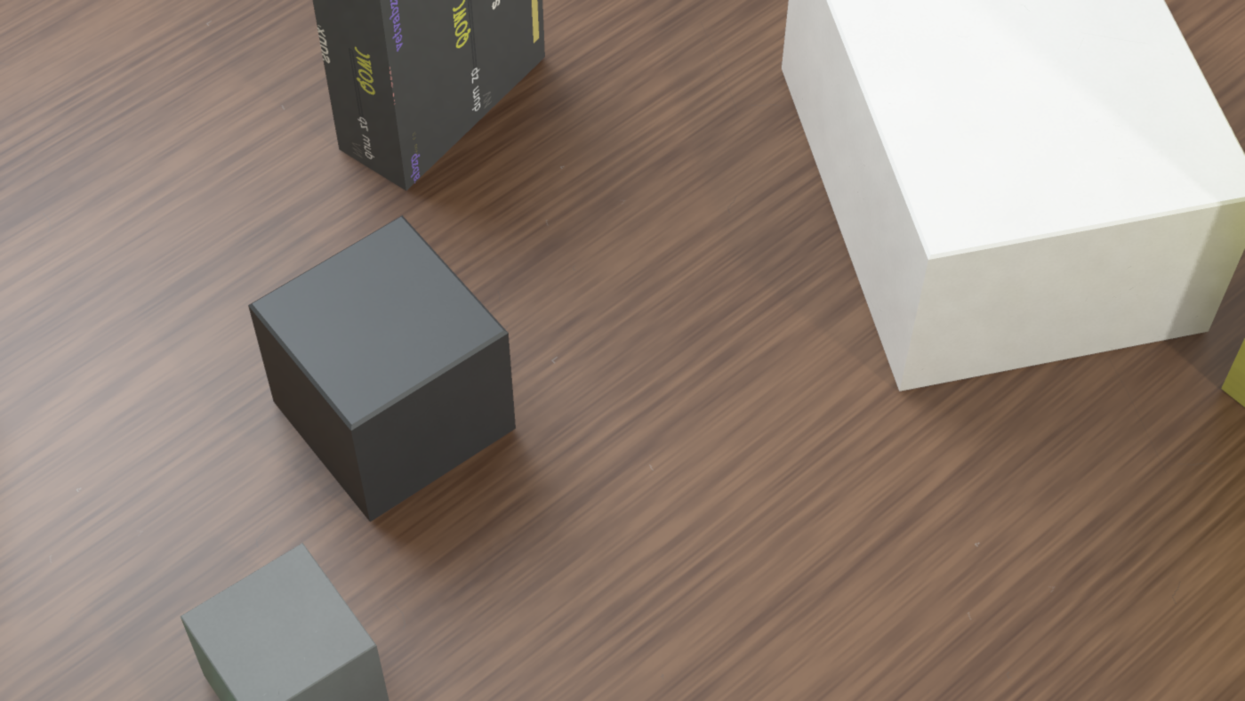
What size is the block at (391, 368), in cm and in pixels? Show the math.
Physical span ≈ 6.5 cm
Edge pixels: (323, 262), (455, 467)
Span in the image = √((455 − 323)² + (467 − 262)²) = 244 px
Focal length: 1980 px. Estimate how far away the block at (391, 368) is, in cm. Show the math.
Depth = focal length × physical span ÷ span in the image = 1980 × 6.5 ÷ 244 = 52.7 cm
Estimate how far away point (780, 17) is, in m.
0.624
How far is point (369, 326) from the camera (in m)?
0.499
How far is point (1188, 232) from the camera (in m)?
0.511
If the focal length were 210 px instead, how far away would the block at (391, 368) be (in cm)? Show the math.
Depth = focal length × physical span ÷ span in the image = 210 × 6.5 ÷ 244 = 5.6 cm
